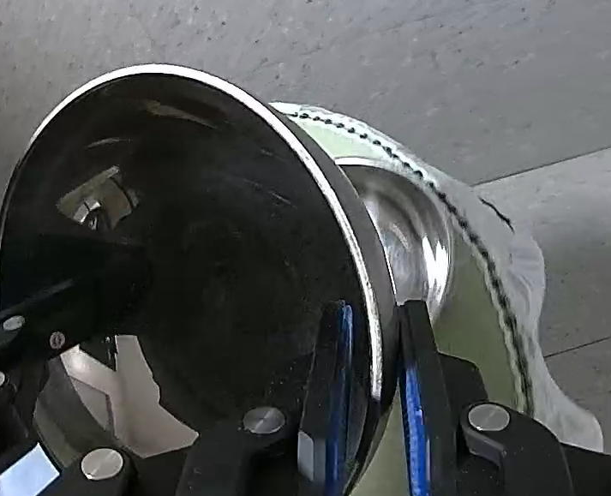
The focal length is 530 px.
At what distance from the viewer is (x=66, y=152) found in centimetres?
15.6

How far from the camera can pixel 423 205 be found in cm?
25.8

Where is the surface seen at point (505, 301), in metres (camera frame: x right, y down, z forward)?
(0.109, 0.032, 0.276)

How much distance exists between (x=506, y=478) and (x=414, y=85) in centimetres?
123.0

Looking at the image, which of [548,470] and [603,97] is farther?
[603,97]

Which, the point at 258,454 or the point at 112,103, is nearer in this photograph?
the point at 258,454

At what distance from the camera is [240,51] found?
112.0cm

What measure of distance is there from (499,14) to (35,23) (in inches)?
42.22

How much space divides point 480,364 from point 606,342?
1.02 m

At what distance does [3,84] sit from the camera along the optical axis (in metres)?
1.15

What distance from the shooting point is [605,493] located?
2.44 inches

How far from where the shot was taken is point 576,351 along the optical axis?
1.09m

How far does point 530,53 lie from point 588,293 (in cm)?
60.5

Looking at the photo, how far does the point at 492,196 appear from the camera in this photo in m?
1.44

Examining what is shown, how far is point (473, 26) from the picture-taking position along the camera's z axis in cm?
106.3

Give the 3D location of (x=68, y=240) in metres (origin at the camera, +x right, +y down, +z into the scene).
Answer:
(-0.084, -0.001, 0.174)

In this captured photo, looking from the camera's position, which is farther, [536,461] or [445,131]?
[445,131]

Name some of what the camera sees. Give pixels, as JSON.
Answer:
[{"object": "bowl", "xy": [192, 251]}]
